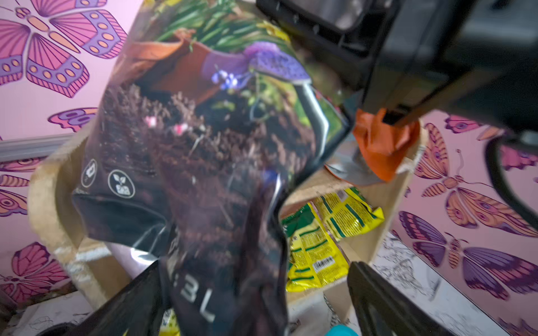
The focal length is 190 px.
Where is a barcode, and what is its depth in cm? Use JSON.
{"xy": [322, 264], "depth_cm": 32.6}
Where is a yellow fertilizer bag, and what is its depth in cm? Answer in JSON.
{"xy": [348, 216], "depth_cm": 34.6}
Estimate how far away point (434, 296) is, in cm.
51.5
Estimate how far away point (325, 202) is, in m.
0.39
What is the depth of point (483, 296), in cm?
51.9
